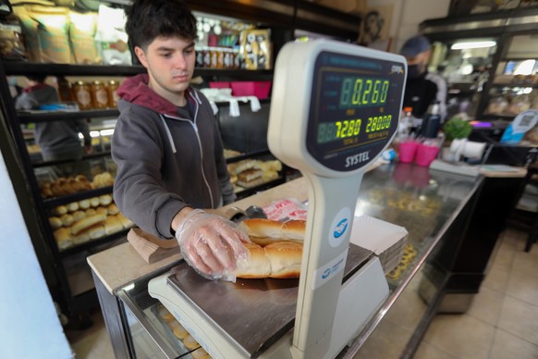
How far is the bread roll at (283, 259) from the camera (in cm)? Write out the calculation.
Edge pixels: (264, 249), (302, 249)
Actual size: about 9.2 cm
Apparent size = 302 - 264 = 38 px
Focal length: about 270 px
Distance from the camera = focal length * actual size / apparent size = 270 * 9.2 / 38 = 65.4 cm
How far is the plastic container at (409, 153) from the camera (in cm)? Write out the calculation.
Edge pixels: (408, 140), (408, 163)
Actual size: about 17.8 cm
Apparent size = 163 - 140 = 23 px
Distance from the camera = focal length * actual size / apparent size = 270 * 17.8 / 23 = 209.0 cm
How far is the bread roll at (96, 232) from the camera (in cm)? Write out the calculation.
Edge pixels: (88, 235), (105, 229)
Actual size: about 13.4 cm
Apparent size = sqrt((105 - 88)^2 + (235 - 229)^2) = 18 px
Distance from the camera = focal length * actual size / apparent size = 270 * 13.4 / 18 = 201.0 cm
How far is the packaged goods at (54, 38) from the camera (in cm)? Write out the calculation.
Edge pixels: (48, 6), (55, 63)
Actual size: about 34.7 cm
Apparent size = sqrt((55 - 48)^2 + (63 - 6)^2) = 57 px
Distance from the camera = focal length * actual size / apparent size = 270 * 34.7 / 57 = 164.4 cm
